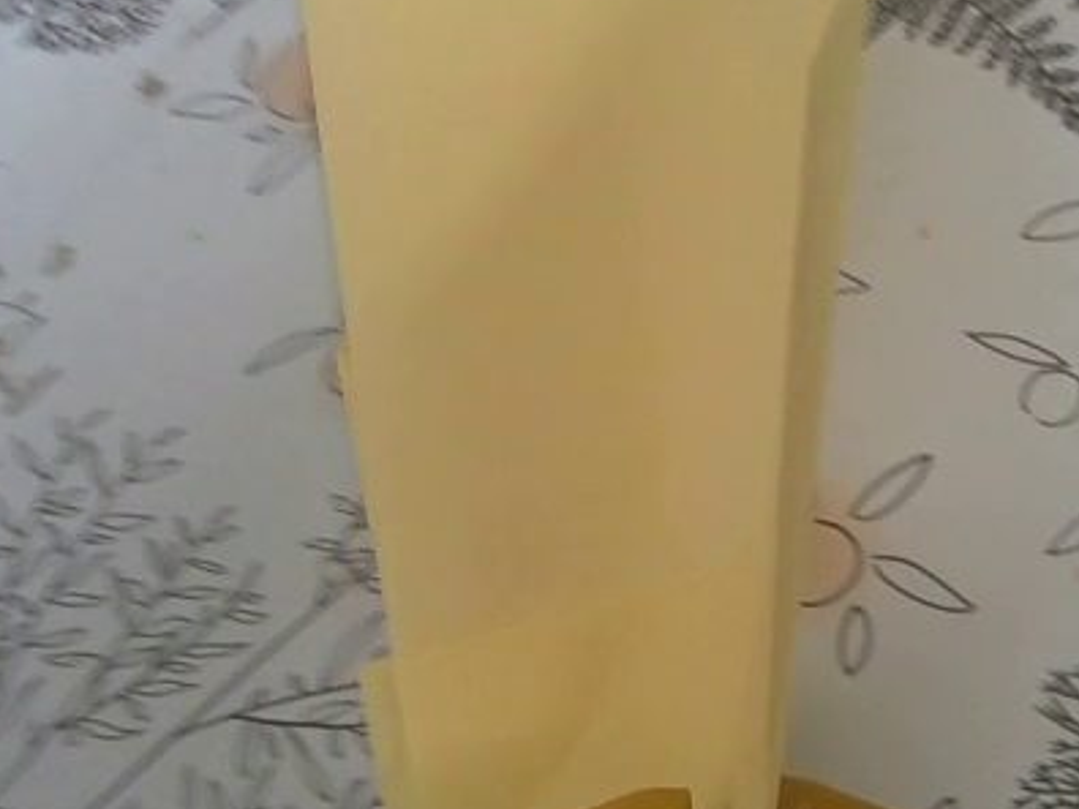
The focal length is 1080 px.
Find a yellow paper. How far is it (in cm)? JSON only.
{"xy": [589, 12], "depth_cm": 13.3}
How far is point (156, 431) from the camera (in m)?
0.129
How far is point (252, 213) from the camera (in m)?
0.136
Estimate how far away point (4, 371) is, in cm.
13.4
